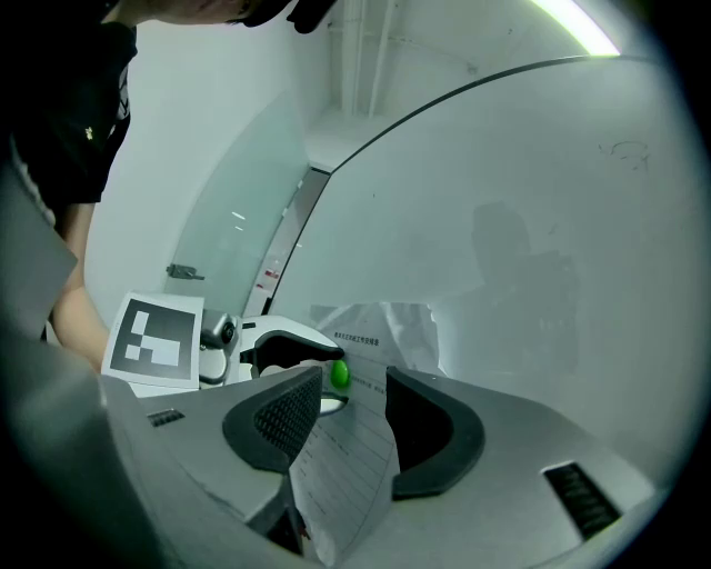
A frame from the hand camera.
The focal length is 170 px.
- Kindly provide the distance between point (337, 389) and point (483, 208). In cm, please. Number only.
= 22.2
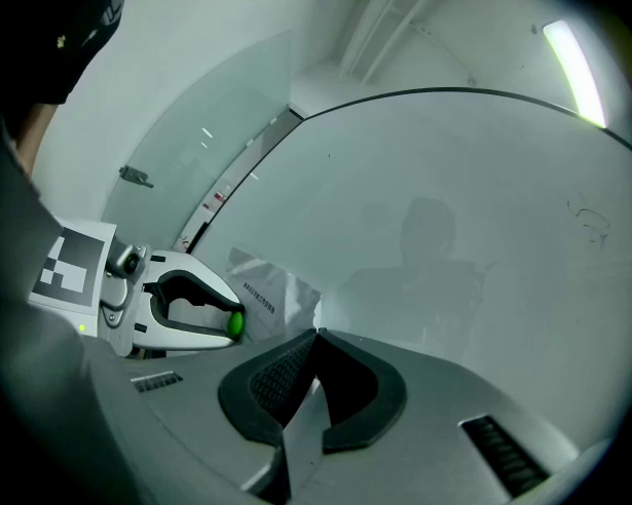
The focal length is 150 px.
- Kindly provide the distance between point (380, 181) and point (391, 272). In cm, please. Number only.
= 9.6
